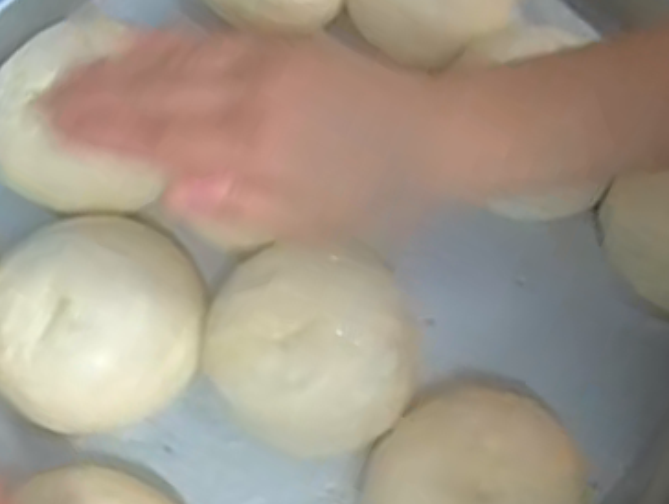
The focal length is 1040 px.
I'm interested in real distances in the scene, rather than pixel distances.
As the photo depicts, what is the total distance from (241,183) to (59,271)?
13.6 cm

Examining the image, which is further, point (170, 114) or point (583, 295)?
point (583, 295)

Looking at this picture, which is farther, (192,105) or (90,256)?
(90,256)

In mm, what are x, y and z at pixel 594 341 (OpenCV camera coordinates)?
(128, 44, 521)

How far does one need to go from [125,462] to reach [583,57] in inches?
11.22

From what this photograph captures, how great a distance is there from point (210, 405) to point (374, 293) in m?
0.10

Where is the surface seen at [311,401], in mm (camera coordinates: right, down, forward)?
(-10, 67, 473)

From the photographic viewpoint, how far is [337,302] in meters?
0.48

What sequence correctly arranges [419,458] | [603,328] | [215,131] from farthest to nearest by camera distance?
1. [603,328]
2. [419,458]
3. [215,131]

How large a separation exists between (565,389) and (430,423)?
0.09m

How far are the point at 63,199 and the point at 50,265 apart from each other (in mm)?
53

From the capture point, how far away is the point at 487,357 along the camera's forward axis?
0.52m

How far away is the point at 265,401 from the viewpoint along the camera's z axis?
1.548 ft

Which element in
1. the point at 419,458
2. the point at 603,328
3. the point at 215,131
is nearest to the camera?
the point at 215,131

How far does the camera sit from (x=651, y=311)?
20.33 inches

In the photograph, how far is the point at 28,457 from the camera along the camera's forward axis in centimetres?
50.5

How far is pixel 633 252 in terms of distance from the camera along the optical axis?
504 mm

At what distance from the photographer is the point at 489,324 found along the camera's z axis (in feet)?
1.73

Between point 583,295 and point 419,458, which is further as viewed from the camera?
point 583,295

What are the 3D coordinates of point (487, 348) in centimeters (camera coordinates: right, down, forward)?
(7.6, 4.8, 52.4)

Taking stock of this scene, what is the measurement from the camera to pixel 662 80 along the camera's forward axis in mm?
383

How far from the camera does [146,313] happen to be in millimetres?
481

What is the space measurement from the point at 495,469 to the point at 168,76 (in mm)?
224
